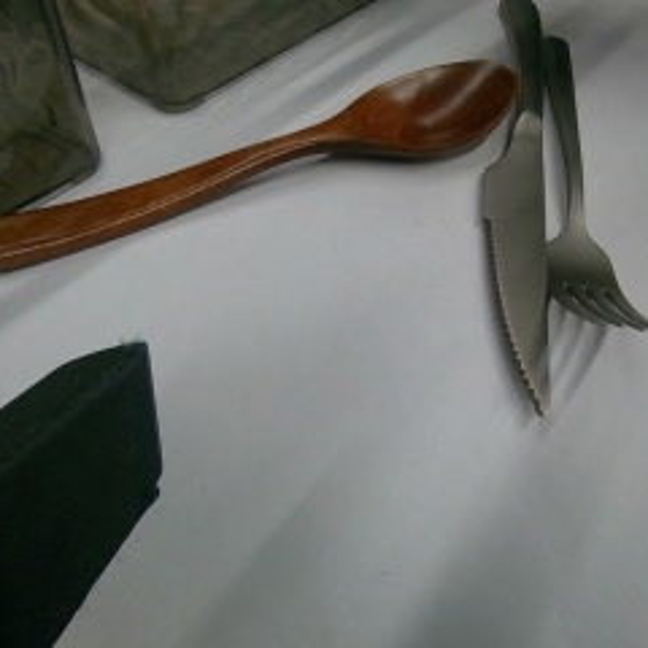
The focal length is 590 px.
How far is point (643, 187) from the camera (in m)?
0.217
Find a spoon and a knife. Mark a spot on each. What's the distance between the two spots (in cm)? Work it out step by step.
Spoon: at (425, 114), depth: about 19.9 cm
Knife: at (511, 176), depth: about 20.5 cm
Difference across the image: about 3.6 cm
Depth difference = 20.5 - 19.9 = 0.6 cm
Distance = sqrt(difference across the image^2 + depth difference^2) = sqrt(3.6^2 + 0.6^2) = 3.6 cm
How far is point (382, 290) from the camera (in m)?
0.174
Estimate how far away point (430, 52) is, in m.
0.255
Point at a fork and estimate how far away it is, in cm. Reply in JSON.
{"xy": [584, 282], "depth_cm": 17.9}
